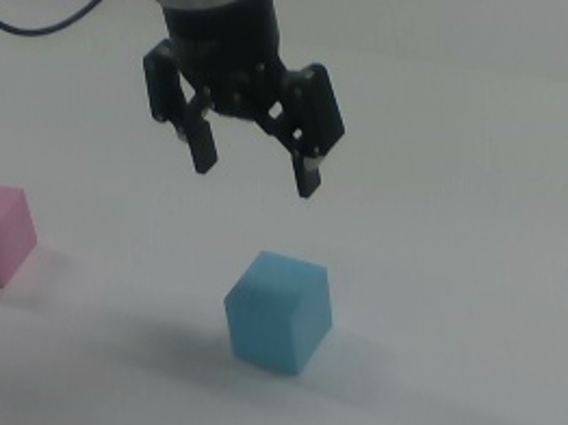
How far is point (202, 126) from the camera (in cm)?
97.5
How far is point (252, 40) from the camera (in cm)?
87.0
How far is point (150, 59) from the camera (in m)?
0.940
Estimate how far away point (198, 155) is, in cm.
97.7
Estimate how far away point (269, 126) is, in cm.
90.4
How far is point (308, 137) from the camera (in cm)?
89.7
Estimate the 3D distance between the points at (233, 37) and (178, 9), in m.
0.042
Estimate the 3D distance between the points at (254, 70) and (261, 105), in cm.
2.7
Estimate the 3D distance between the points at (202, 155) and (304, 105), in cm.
12.9
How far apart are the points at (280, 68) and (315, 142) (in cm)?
5.6
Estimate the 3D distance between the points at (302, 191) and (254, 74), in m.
0.098
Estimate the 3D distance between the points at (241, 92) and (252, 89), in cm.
0.8
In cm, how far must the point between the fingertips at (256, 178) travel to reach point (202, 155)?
4.5
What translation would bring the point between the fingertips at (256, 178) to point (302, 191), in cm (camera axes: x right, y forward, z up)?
3.2, -3.6, -0.7
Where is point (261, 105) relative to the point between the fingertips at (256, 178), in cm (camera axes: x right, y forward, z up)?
0.3, -6.5, 5.4
